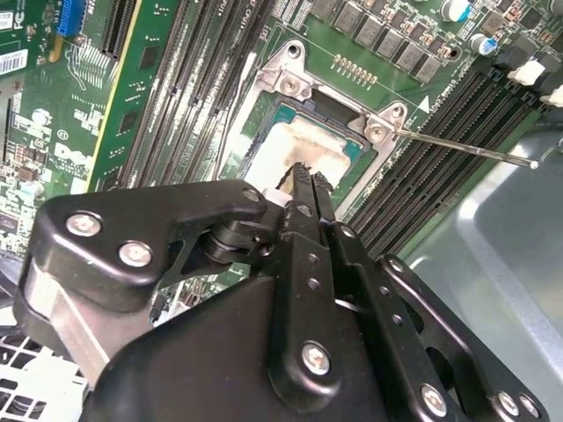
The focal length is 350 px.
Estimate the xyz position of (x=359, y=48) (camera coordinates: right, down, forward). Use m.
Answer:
(0.034, -0.069, 0.148)

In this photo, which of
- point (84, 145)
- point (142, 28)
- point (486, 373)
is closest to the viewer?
point (486, 373)

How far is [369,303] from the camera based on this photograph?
0.09m

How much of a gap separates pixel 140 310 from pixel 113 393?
21 millimetres

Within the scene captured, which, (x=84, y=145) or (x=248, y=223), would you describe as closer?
(x=248, y=223)

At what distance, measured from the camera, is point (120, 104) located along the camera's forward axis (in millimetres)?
136

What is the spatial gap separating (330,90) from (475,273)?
11.1 centimetres

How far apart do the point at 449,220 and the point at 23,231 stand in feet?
0.81

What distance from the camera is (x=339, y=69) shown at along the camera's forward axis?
0.15m

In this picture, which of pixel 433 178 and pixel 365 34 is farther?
pixel 433 178

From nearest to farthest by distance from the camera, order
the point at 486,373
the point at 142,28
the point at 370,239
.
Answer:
the point at 486,373, the point at 142,28, the point at 370,239

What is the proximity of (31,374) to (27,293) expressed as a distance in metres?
0.22

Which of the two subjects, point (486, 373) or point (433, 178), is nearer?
point (486, 373)

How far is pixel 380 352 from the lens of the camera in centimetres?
7.6

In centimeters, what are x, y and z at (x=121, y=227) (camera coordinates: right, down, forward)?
(-3.3, 0.4, 7.2)

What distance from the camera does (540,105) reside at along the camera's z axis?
0.493 feet

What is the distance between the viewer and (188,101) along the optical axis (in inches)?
6.30

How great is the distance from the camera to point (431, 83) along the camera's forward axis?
15.6 cm

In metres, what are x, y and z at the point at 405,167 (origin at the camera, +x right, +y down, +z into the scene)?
(0.064, -0.021, 0.178)

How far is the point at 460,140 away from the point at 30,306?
18.1 centimetres

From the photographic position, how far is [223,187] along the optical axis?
0.11 metres

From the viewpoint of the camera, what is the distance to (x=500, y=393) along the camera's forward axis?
8.1 cm

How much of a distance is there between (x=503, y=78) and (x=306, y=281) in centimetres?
12.9
